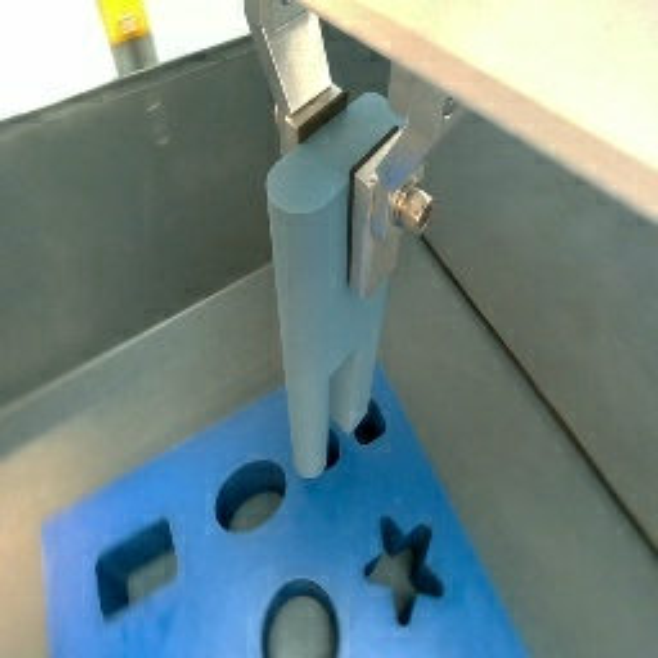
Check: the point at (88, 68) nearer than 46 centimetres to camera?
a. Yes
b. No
a
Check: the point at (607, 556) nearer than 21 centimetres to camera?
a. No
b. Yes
a
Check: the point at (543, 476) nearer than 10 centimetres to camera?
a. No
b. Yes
a
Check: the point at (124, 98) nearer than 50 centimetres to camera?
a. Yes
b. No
a
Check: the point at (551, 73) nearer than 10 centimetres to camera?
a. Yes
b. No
a
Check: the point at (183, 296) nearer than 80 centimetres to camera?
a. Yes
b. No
a
